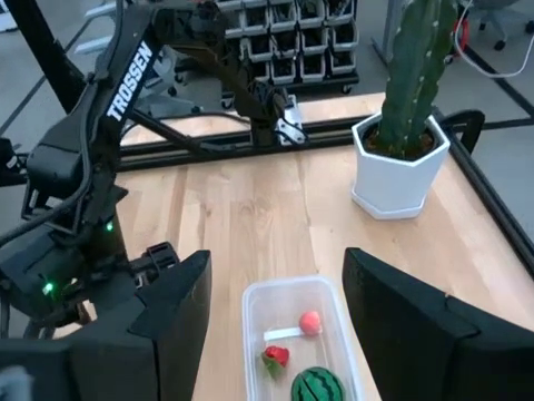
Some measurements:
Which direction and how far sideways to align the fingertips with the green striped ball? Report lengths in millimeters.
71 millimetres to the right
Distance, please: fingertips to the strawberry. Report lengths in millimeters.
394 millimetres
